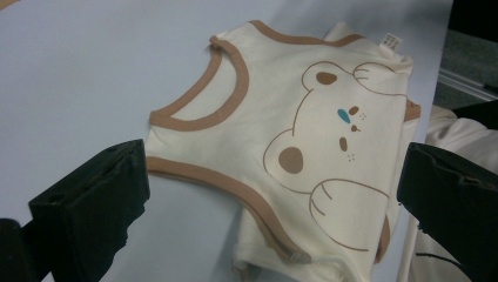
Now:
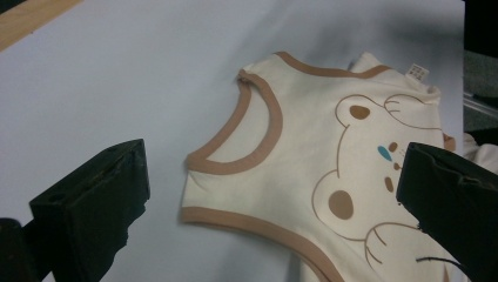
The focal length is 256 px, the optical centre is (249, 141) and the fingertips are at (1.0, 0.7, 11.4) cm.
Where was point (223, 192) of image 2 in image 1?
[181, 146]
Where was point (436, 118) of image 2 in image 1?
[403, 85]
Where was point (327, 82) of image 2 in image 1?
[298, 50]
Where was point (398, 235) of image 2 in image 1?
[345, 190]
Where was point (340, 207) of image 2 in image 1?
[289, 162]
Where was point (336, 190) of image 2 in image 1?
[288, 147]
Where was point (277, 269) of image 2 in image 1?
[224, 216]
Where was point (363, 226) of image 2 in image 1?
[311, 180]
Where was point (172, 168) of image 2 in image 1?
[136, 123]
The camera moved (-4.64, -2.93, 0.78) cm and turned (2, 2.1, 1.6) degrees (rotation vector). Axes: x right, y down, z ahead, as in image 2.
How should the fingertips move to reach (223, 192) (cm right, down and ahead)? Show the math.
In image 1: (181, 146)
Lens distortion: small
Without the rotation = (181, 146) rotated by (-2, -2.1, -1.6) degrees = (171, 157)
Parallax in x = 171 - 223 = -52 px
Pixels from centre = 171 - 249 = -78 px
Depth = (focal length * move right - pixels from centre * move ahead) / parallax = (256 * (-4.64) - (-78) * 0.78) / (-52) = (-1187.84 - (-60.84)) / (-52) = -1127 / (-52) = 21.7 cm
Right of the camera = (x - centre x) * depth / focal length = (223 - 249) * 21.7 / 256 = -2.2 cm
Down from the camera = (y - centre y) * depth / focal length = (192 - 141) * 21.7 / 256 = 4.3 cm
From the fingertips = (right, down, depth) - fingertips = (-2.2, 4.3, 21.7) - (1.0, 0.7, 11.4) = (-3.2, 3.6, 10.3) cm
Between the fingers? no
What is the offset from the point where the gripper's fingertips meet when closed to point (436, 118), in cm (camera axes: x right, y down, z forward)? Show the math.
In image 1: (403, 85)
Lens distortion: small
Without the rotation = (403, 85) rotated by (-2, -2.1, -1.6) degrees = (388, 91)
Parallax in x = 388 - 436 = -48 px
Pixels from centre = 388 - 249 = 139 px
Depth = (focal length * move right - pixels from centre * move ahead) / parallax = (256 * (-4.64) - 139 * 0.78) / (-48) = (-1187.84 - 108.42) / (-48) = -1296.26 / (-48) = 27.0 cm
Right of the camera ≈ 20.0 cm
Down from the camera ≈ -2.5 cm
From the fingertips = (right, down, depth) - fingertips = (20.0, -2.5, 27.0) - (1.0, 0.7, 11.4) = (19.0, -3.2, 15.6) cm
Between the fingers? no
